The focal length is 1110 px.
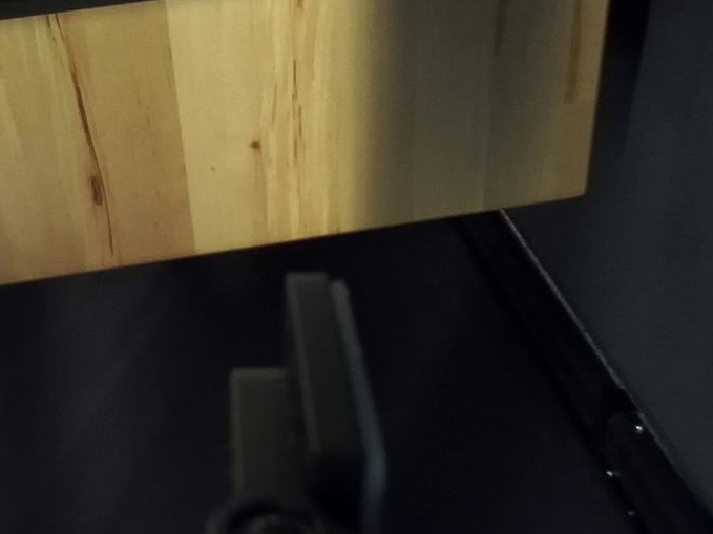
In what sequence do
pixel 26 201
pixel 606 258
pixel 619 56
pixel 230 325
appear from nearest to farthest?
pixel 26 201 → pixel 619 56 → pixel 606 258 → pixel 230 325

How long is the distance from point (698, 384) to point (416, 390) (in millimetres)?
198

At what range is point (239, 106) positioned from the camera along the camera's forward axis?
1.597ft

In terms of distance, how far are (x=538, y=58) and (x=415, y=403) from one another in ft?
0.979

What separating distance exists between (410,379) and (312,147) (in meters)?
0.290

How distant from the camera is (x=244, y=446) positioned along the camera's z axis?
0.120 m

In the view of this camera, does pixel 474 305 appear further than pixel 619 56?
Yes

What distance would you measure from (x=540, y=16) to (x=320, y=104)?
0.099m

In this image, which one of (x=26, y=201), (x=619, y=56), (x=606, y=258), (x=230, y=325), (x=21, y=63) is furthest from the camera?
(x=230, y=325)

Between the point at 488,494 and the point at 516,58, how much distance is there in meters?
0.291

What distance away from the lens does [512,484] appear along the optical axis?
69.2 cm

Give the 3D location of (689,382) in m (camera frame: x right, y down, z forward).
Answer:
(0.173, 0.062, 0.616)

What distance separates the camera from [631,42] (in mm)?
605

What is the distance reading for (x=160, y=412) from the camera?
702 millimetres

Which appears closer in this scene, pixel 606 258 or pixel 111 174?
pixel 111 174

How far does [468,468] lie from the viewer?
2.301 ft

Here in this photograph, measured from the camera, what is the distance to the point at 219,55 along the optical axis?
47.2cm

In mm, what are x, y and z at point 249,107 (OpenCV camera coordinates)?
(-47, -69, 488)

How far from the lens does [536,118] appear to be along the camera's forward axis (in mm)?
525

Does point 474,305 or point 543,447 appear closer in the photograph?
point 543,447

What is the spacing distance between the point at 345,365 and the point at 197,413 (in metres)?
0.596

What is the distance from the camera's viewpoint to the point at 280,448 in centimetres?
11.9

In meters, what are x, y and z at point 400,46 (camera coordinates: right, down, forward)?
(0.017, -0.094, 0.490)
